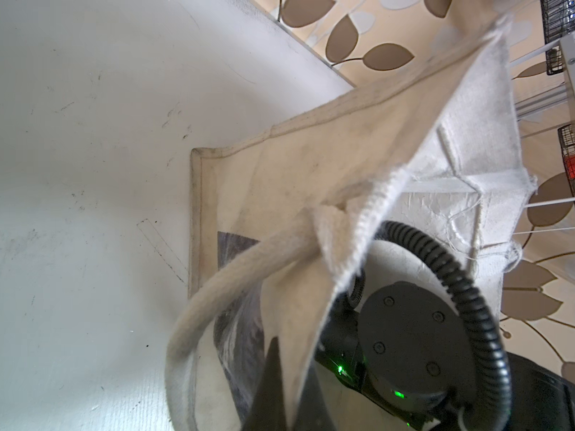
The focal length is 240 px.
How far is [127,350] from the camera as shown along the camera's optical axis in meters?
0.23

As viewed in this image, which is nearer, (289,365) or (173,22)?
(289,365)

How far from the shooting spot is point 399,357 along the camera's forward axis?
12.9cm

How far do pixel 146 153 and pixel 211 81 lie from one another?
0.14 metres

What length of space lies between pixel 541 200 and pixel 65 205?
98.1 cm

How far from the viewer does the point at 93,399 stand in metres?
0.21

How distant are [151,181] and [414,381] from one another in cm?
28.7

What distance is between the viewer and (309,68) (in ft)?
1.61

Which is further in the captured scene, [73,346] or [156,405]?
[156,405]

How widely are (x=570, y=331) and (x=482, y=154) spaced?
2.547ft

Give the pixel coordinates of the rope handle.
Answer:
(208,298)

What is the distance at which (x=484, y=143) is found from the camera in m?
0.13

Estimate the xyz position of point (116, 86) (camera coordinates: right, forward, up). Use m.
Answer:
(-0.187, 0.267, 0.133)

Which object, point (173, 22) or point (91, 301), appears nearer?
point (91, 301)

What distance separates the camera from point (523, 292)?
0.64 m

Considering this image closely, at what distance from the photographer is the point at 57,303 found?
21.0 cm

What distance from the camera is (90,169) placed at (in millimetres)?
239

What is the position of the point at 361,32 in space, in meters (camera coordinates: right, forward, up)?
(0.155, 0.500, 0.357)
